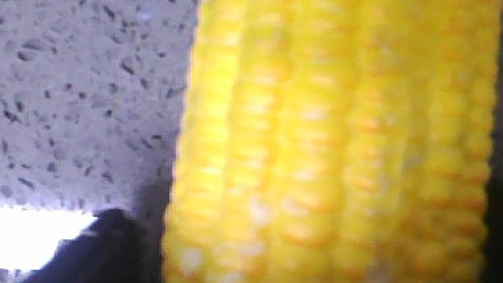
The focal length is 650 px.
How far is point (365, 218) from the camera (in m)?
0.086
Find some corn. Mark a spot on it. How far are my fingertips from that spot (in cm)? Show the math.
Where the fingertips would meet: at (318, 253), depth ≈ 11.7 cm
Corn: at (324, 234), depth ≈ 8.5 cm
Forward = object depth - fingertip depth = 8.5 - 11.7 = -3.2 cm
Right of the fingertips ≈ 0.0 cm
Down from the fingertips ≈ -1.1 cm
Distance = sqrt(forward^2 + right^2 + down^2) = sqrt((-3.2)^2 + 0.0^2 + (-1.1)^2) = 3.4 cm
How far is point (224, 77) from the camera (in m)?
0.091
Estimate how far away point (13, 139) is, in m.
0.132
